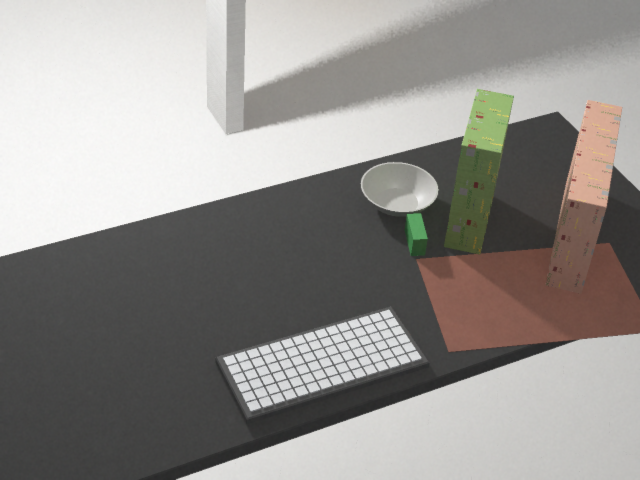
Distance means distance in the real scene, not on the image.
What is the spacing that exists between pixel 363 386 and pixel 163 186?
4.981 ft

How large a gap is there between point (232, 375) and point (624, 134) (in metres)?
2.05

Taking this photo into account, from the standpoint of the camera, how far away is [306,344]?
1819mm

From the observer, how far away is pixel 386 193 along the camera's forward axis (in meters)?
2.12

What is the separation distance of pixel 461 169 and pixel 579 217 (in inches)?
7.96

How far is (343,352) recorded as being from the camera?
1.82m

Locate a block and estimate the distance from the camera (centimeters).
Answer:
[416,235], 199.0 centimeters

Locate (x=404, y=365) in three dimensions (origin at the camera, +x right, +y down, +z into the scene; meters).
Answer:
(0.129, 0.191, 1.803)

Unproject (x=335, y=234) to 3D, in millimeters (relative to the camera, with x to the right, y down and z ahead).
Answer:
(27, -9, 2036)

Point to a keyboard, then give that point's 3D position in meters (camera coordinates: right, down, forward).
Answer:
[320, 364], at (0.001, 0.189, 1.794)

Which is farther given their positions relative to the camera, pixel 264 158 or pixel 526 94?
pixel 526 94

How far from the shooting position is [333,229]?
2046mm

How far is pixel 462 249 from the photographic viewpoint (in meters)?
2.02

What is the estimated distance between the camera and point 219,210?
2.06 m

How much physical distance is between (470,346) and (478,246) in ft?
0.71

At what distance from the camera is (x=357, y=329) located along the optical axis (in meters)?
1.85

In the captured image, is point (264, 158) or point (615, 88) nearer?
point (264, 158)

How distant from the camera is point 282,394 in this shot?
174.6cm

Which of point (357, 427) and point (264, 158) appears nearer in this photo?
point (357, 427)
